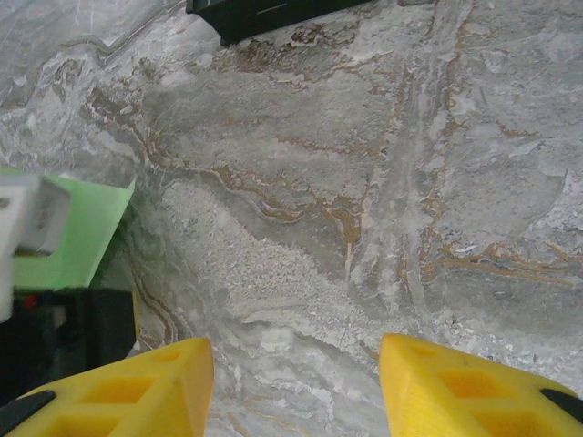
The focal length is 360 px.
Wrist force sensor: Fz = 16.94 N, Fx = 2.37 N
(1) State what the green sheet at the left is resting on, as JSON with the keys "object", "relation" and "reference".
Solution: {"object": "green sheet", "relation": "on", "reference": "grey marbled surface"}
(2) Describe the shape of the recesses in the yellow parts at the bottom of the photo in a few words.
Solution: Roughly rectangular
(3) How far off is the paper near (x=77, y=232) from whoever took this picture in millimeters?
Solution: 303 mm, roughly.
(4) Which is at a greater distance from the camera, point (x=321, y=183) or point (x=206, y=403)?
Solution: I think point (x=321, y=183).
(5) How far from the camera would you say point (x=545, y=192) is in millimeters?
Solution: Around 173 mm.
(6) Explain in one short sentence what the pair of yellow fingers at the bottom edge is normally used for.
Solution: They are used to grip and hold objects.
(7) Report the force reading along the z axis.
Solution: 16.94 N
